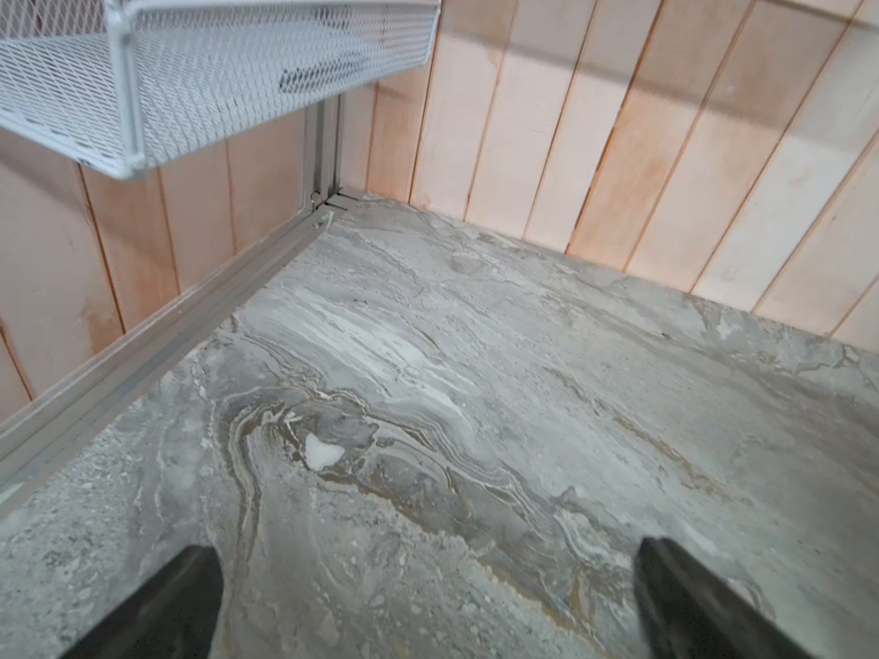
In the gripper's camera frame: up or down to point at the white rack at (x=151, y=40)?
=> Up.
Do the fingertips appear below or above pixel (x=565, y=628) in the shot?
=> Above.
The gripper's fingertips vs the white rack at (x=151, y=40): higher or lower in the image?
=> Lower.
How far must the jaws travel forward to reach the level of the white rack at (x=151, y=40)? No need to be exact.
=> Approx. 8 cm.
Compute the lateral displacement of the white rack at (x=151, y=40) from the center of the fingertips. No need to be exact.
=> Left 8 cm.
